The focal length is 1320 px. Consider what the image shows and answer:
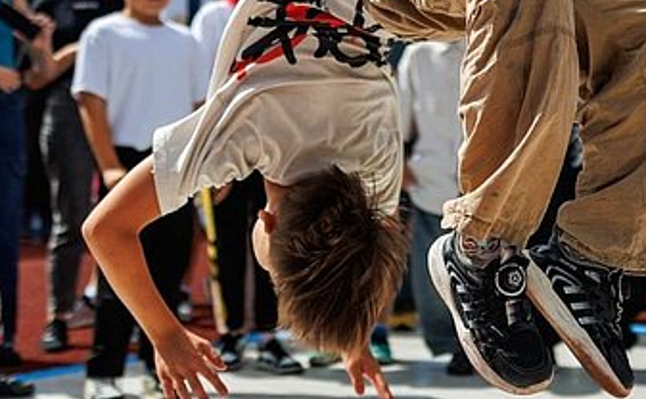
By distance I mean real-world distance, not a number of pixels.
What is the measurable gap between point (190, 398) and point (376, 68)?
0.88m

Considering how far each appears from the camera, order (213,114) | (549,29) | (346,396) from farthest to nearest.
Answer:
(346,396) > (213,114) > (549,29)

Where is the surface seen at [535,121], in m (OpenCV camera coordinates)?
(0.40, -0.14, 2.43)

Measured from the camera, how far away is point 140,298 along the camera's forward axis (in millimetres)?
2921

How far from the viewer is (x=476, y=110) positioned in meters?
2.50

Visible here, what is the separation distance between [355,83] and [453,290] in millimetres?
653

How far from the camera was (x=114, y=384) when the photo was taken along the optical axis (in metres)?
5.39

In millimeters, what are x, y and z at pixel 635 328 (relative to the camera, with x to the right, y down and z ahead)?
(1608, 668, 6681)

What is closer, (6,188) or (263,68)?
(263,68)

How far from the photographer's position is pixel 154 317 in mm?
2937

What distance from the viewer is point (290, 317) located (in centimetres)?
279

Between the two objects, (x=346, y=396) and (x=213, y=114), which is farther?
(x=346, y=396)

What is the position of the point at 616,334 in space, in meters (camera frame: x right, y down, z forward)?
(0.59, 0.27, 2.61)

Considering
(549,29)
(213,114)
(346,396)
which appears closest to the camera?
(549,29)

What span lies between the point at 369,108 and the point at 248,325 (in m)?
3.52

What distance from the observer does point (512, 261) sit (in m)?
2.59

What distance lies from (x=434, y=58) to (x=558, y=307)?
3270mm

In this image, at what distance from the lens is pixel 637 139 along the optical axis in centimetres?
269

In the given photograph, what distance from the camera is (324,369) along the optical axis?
6142 millimetres

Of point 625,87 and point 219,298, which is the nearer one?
point 625,87

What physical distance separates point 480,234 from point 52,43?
4.77 meters

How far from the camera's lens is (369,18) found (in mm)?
2976

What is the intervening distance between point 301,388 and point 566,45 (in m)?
3.50
